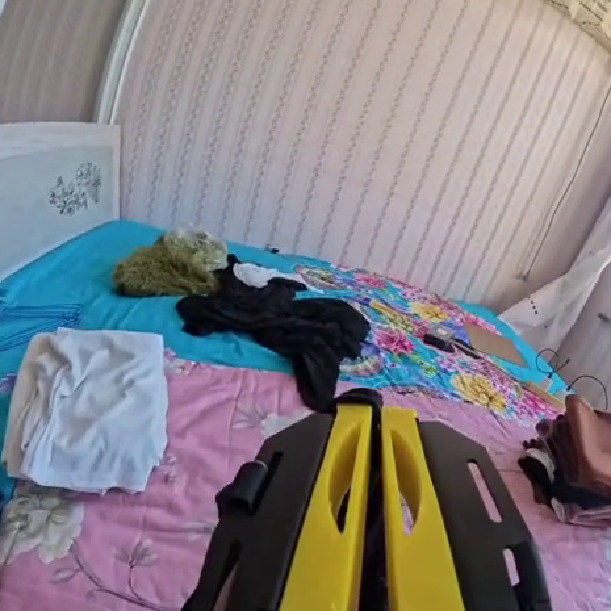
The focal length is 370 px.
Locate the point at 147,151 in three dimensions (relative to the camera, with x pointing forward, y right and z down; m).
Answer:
(1.773, -0.803, -0.792)

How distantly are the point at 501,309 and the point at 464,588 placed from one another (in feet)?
8.19

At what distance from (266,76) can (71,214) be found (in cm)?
105.5

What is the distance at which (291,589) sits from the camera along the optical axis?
56 millimetres

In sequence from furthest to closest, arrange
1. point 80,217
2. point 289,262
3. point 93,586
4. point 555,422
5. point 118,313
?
point 289,262
point 80,217
point 118,313
point 555,422
point 93,586

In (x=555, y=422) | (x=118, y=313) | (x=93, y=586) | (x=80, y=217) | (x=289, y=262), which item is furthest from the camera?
(x=289, y=262)

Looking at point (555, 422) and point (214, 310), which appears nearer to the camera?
point (555, 422)

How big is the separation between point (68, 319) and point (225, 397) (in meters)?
0.55

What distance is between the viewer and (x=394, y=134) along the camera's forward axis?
181.6 cm

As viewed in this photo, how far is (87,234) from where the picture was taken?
1618mm

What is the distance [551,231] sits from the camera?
6.617 ft

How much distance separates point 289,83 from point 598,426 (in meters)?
1.91

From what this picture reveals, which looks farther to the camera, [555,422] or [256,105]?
[256,105]

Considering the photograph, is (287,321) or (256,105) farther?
(256,105)

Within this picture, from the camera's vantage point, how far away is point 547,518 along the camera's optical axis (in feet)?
2.17

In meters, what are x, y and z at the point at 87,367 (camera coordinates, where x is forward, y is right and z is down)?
(0.628, -0.405, 0.090)

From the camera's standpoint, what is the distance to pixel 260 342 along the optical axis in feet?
3.65

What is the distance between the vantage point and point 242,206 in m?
1.93

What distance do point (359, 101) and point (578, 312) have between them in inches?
70.62

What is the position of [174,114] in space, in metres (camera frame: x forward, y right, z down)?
(1.717, -0.666, -0.951)

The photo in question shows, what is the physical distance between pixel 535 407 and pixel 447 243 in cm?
115.0

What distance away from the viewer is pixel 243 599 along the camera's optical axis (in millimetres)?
55

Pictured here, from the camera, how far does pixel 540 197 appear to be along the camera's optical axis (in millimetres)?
1936
